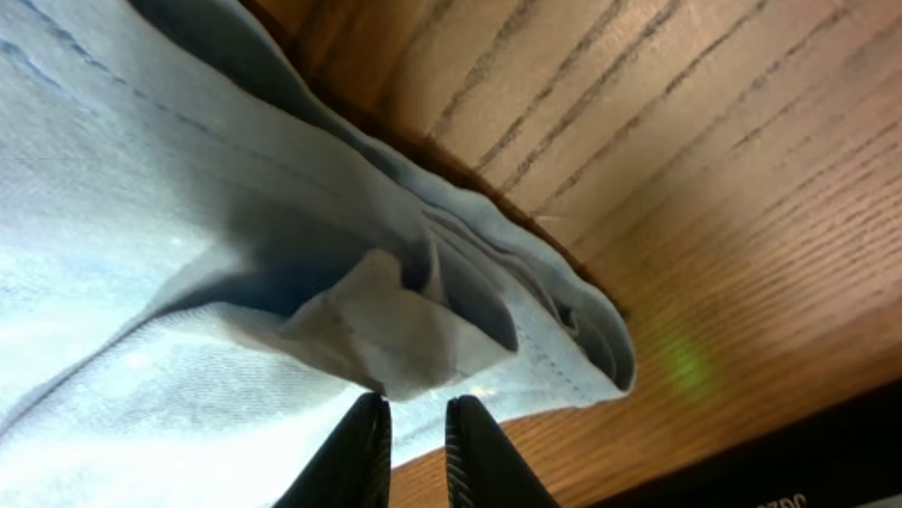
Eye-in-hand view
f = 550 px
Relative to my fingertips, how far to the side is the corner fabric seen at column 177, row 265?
left by 50mm
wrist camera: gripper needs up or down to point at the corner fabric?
up
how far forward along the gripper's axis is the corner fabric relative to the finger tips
28mm
